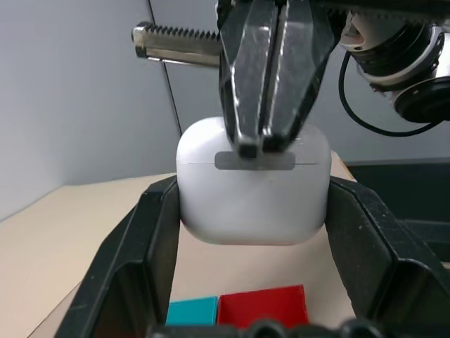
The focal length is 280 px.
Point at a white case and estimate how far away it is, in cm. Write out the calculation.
Location: (253, 186)
Opposite edges: (177, 177), (327, 190)
Size in the image = √((327 − 177)² + (190 − 177)²) = 151 px
Physical size ≈ 4.7 cm
Depth = focal length × physical size / size in the image = 280 × 4.7 / 151 = 8.7 cm
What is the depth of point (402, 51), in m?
0.21
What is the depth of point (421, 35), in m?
0.20
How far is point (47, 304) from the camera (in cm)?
32.0
